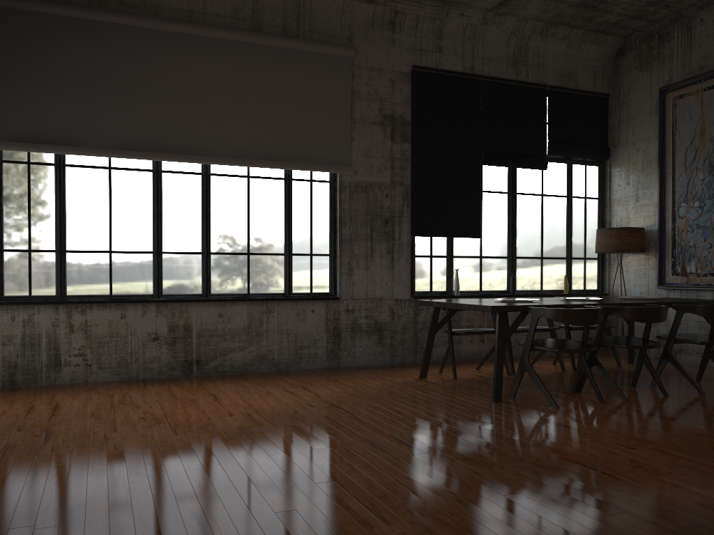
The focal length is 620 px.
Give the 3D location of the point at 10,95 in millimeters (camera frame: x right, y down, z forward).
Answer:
(-3982, -2210, 7094)

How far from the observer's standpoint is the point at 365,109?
29.0ft

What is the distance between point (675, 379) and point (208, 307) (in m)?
6.04

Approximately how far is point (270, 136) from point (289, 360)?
3.03m

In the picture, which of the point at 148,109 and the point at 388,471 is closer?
the point at 388,471

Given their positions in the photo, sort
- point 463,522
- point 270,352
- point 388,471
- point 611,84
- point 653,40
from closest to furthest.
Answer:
point 463,522, point 388,471, point 270,352, point 653,40, point 611,84

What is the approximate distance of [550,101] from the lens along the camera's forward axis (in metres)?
10.1

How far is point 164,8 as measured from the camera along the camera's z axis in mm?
7750

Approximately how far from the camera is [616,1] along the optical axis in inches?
351

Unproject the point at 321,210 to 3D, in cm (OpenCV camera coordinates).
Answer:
(-51, -108, 871)

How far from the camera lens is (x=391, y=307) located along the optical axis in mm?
9051

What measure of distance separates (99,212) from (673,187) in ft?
26.9

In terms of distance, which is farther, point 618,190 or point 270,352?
point 618,190

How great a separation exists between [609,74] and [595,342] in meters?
5.96

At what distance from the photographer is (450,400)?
6.50 metres

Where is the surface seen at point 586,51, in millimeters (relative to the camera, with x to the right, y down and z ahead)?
(3808, -3931, 10274)

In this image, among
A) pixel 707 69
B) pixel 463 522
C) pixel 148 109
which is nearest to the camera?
pixel 463 522

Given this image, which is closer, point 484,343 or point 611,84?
point 484,343

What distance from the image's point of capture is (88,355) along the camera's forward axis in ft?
24.6

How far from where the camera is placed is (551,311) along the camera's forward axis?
6.15m

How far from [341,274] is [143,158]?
3007 mm

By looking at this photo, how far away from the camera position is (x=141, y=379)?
773 centimetres

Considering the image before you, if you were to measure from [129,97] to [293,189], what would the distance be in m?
2.37
